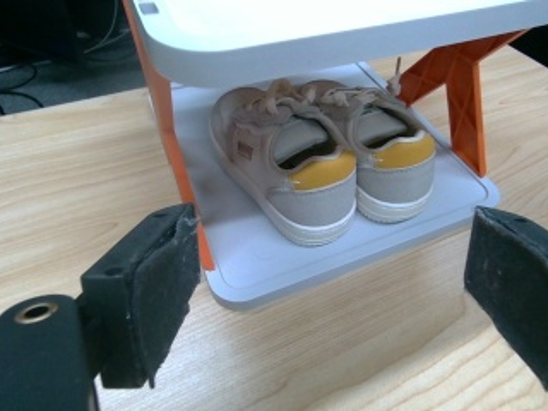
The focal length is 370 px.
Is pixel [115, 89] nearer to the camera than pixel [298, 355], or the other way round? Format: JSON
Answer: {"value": "pixel [298, 355]"}
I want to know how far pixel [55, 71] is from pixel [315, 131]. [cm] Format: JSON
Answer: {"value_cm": 178.5}
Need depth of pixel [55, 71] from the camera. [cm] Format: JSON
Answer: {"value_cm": 165.7}
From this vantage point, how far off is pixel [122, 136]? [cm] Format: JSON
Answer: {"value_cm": 35.0}
